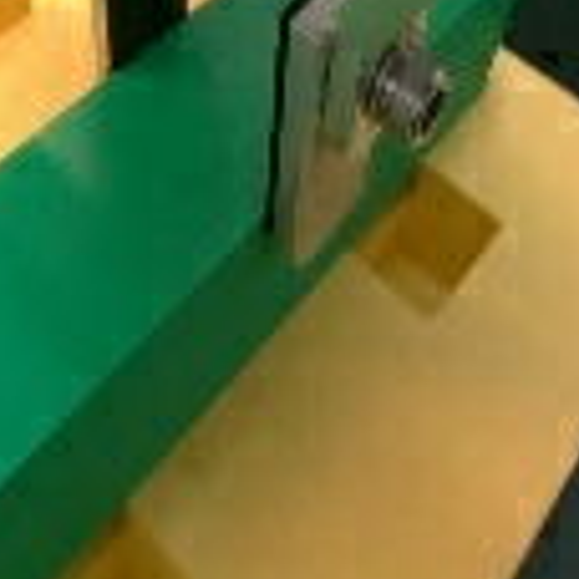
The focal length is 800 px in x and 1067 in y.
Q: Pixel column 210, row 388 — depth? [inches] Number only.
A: 6.1
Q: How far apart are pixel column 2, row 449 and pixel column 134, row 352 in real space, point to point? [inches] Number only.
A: 0.9
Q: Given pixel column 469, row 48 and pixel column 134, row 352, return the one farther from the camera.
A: pixel column 469, row 48
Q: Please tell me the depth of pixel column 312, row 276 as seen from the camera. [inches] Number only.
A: 6.8
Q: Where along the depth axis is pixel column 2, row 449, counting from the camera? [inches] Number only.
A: 4.1
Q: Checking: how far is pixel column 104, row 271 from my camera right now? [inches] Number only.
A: 4.8
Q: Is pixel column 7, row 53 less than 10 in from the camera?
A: yep
